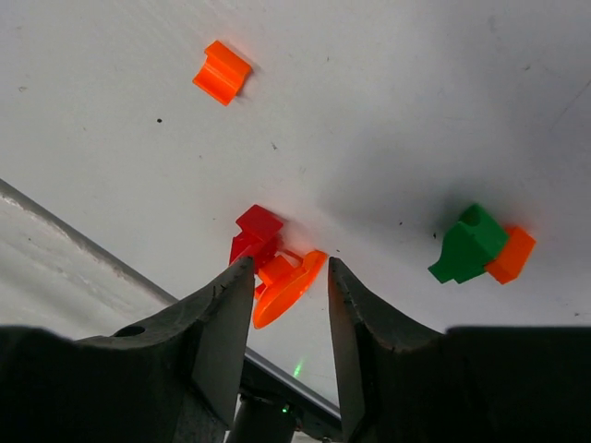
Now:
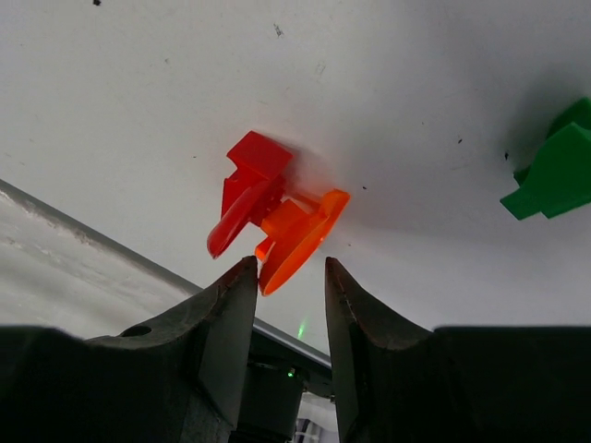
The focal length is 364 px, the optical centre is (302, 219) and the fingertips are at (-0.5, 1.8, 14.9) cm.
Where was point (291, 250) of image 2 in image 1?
[279, 292]
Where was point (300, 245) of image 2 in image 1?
[286, 289]
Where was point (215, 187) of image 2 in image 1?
[226, 242]
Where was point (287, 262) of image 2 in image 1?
[277, 302]
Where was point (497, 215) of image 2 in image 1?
[427, 279]
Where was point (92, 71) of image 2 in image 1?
[149, 158]
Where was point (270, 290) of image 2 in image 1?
[261, 324]
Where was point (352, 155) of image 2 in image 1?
[327, 227]
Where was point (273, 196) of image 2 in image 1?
[269, 251]
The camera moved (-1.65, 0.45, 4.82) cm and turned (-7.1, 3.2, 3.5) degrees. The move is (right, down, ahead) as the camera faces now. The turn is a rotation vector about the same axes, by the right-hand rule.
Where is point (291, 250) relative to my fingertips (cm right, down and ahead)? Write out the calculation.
In image 1: (279, 292)
Lens distortion: small
Without the rotation = (279, 292) rotated by (7.1, -3.2, -3.5) degrees = (262, 248)
Disparity in x = 262 − 291 = -29 px
Pixels from centre = 262 − 302 = -40 px
Depth = (focal length × move right − pixels from centre × move ahead) / disparity = (364 × (-1.65) − (-40) × 4.82) / (-29) = (-600.6 − (-192.8)) / (-29) = -407.8 / (-29) = 14.1 cm
Right of the camera = (x − centre x) × depth / focal length = (291 − 302) × 14.1 / 364 = -0.4 cm
Down from the camera = (y − centre y) × depth / focal length = (250 − 219) × 14.1 / 364 = 1.2 cm
From the fingertips = (right, down, depth) − fingertips = (-0.4, 1.2, 14.1) − (-0.5, 1.8, 14.9) = (0.1, -0.6, -0.8) cm
Between the fingers? maybe
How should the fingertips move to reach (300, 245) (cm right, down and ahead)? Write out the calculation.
In image 1: (286, 289)
Lens distortion: small
Without the rotation = (286, 289) rotated by (7.1, -3.2, -3.5) degrees = (269, 245)
Disparity in x = 269 − 300 = -31 px
Pixels from centre = 269 − 302 = -33 px
Depth = (focal length × move right − pixels from centre × move ahead) / disparity = (364 × (-1.65) − (-33) × 4.82) / (-31) = (-600.6 − (-159.06)) / (-31) = -441.54 / (-31) = 14.2 cm
Right of the camera = (x − centre x) × depth / focal length = (300 − 302) × 14.2 / 364 = -0.1 cm
Down from the camera = (y − centre y) × depth / focal length = (245 − 219) × 14.2 / 364 = 1.0 cm
From the fingertips = (right, down, depth) − fingertips = (-0.1, 1.0, 14.2) − (-0.5, 1.8, 14.9) = (0.4, -0.8, -0.7) cm
Between the fingers? yes
